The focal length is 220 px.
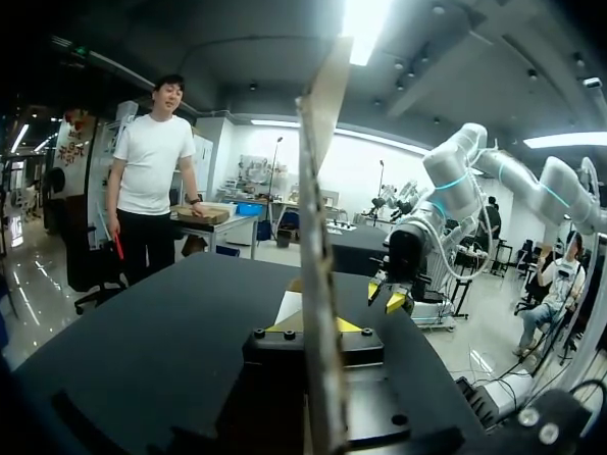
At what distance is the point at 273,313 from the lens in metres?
0.436

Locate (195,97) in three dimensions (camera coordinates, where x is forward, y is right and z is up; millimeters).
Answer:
(3169, -2079, 2493)

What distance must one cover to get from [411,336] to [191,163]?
4.605ft

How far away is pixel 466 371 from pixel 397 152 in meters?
4.808

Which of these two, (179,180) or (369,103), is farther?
(369,103)

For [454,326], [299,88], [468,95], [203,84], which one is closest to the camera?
[454,326]

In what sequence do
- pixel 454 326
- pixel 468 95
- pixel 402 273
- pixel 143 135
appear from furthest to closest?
pixel 468 95, pixel 454 326, pixel 143 135, pixel 402 273

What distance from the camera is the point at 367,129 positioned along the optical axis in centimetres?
408.4

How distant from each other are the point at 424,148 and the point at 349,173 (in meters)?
1.954

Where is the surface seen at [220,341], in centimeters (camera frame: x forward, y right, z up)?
(31.4, -14.5, -19.4)

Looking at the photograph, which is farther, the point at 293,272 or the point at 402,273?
the point at 293,272

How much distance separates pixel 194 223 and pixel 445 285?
2172 mm

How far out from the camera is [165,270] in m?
0.531

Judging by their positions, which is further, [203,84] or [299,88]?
[299,88]

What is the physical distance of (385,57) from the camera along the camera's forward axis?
90.27 inches

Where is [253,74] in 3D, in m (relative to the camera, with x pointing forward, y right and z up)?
(3.367, -1.010, 3.004)

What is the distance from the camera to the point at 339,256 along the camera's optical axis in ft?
3.837

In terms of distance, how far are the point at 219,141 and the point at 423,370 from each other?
15.261ft

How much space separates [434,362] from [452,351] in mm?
1503

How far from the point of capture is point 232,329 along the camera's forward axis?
1.169 ft

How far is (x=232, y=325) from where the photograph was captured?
36.5 cm

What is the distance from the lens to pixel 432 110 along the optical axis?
345.9 centimetres

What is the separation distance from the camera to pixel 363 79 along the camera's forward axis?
3.083 meters
